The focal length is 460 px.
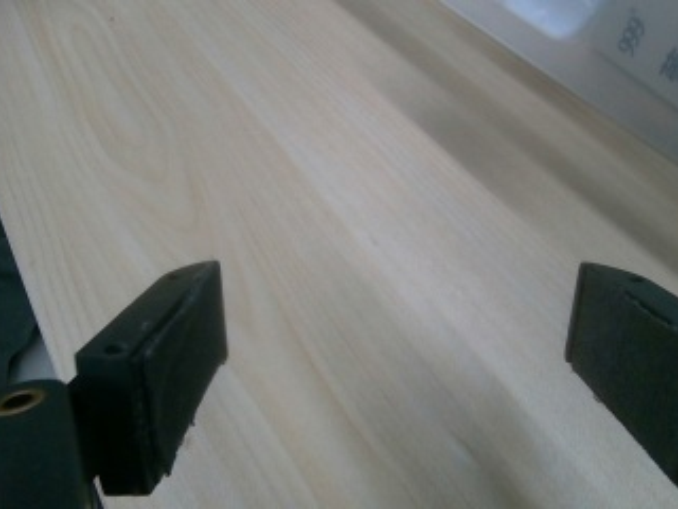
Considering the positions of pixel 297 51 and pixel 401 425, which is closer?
pixel 401 425

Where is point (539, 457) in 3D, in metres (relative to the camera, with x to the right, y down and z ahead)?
(0.056, 0.056, 0.125)

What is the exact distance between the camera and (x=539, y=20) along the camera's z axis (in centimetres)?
12.5

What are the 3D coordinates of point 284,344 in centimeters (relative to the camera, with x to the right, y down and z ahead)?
(-1.7, 2.9, 15.0)

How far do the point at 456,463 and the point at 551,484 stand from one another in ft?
0.084

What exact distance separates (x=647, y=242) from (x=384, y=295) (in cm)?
8.9

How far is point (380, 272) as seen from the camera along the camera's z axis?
15.7cm

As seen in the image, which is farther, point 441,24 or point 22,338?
point 22,338

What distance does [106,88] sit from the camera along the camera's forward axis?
218mm

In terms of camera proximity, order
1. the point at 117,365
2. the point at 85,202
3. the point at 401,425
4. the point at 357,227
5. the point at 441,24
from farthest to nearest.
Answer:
1. the point at 441,24
2. the point at 85,202
3. the point at 357,227
4. the point at 401,425
5. the point at 117,365

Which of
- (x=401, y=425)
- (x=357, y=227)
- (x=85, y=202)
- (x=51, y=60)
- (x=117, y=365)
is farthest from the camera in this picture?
(x=51, y=60)

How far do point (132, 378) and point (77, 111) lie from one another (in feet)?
0.631

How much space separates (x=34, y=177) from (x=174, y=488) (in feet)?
0.471

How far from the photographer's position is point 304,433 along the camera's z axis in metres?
0.136

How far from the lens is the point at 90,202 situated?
187mm

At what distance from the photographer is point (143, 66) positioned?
0.728ft

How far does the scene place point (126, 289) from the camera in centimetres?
16.6

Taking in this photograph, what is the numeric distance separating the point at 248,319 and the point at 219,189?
5.6 cm

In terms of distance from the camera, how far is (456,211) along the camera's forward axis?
6.43 inches

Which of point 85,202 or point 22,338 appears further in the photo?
point 22,338

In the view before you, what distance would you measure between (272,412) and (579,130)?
150mm

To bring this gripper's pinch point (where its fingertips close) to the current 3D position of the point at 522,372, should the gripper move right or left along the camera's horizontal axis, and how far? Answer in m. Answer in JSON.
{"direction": "right", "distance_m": 0.043}

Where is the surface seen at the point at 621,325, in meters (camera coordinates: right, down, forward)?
(0.051, 0.013, 0.081)

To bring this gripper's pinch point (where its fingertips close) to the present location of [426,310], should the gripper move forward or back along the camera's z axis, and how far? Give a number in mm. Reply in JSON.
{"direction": "forward", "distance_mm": 37}

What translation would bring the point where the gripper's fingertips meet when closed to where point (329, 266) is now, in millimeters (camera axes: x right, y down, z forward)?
(-15, -5, 48)

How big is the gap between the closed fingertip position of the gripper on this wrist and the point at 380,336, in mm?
39

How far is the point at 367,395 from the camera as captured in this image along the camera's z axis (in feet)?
0.456
